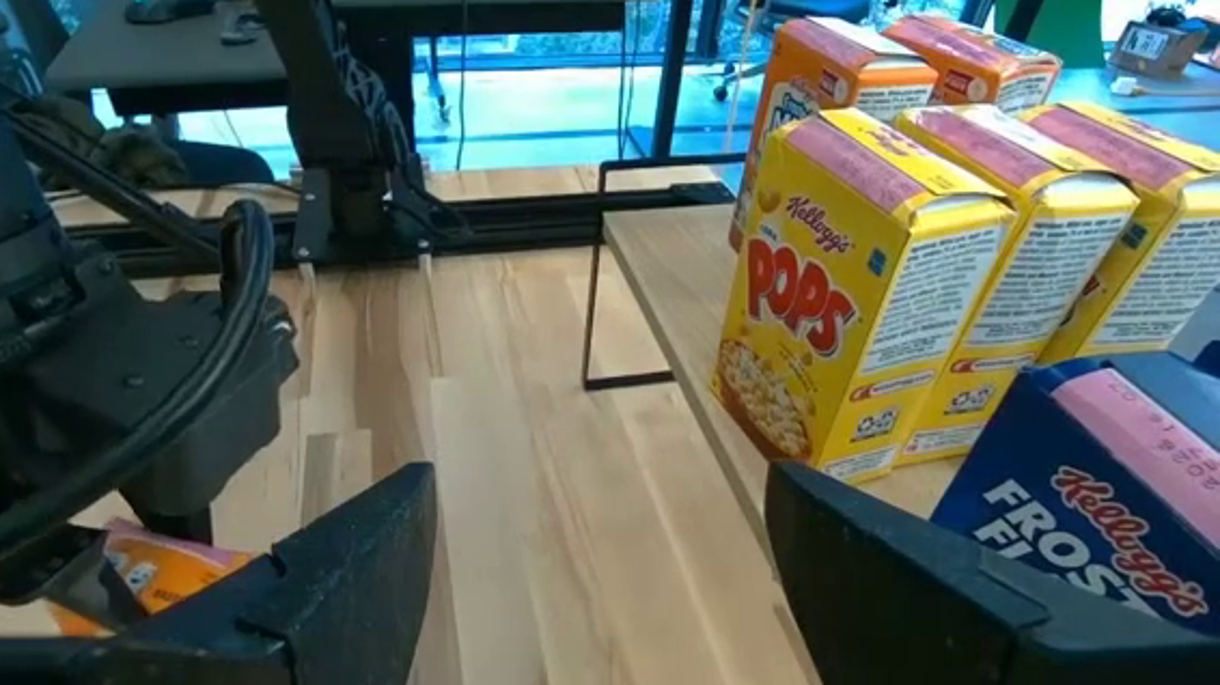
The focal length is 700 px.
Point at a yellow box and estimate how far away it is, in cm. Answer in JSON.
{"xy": [871, 242], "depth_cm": 20.8}
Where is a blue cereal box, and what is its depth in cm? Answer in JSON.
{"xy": [1083, 494], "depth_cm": 13.4}
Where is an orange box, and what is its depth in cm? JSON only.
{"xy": [839, 67], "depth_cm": 30.4}
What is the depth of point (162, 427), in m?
0.17
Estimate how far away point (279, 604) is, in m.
0.06
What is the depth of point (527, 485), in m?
0.46
